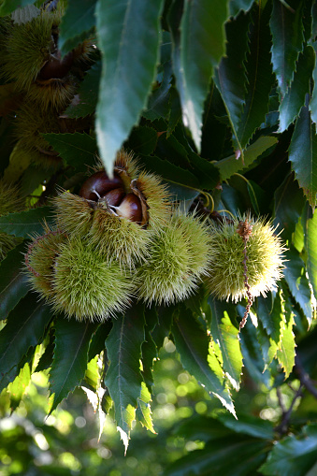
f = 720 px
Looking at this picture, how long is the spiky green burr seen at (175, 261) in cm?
~6.3 centimetres.

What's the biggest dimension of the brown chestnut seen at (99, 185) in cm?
~2.7 centimetres.

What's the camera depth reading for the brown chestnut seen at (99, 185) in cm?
~46.2 centimetres.

